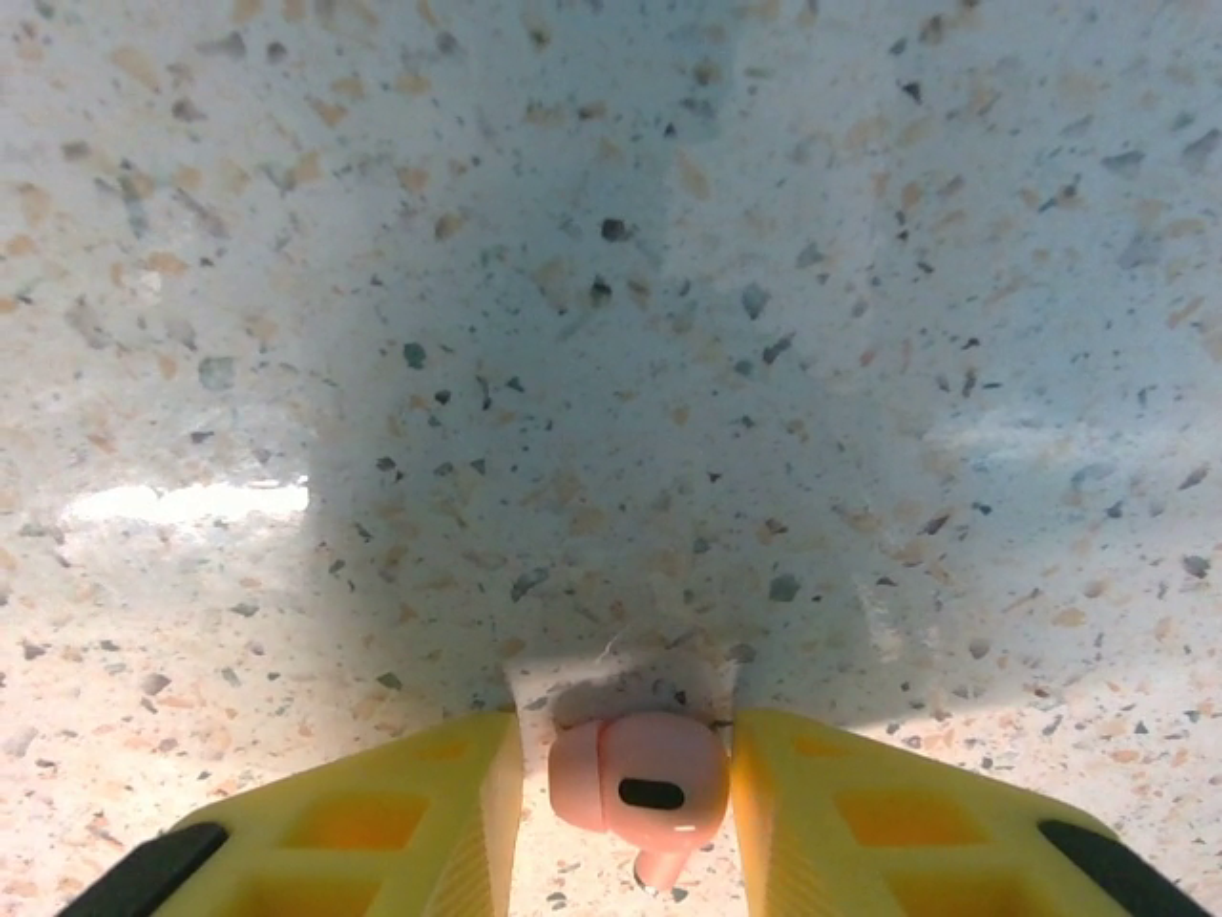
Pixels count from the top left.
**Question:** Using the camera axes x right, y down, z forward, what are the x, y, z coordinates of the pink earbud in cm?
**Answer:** [0.3, 3.4, 8.2]

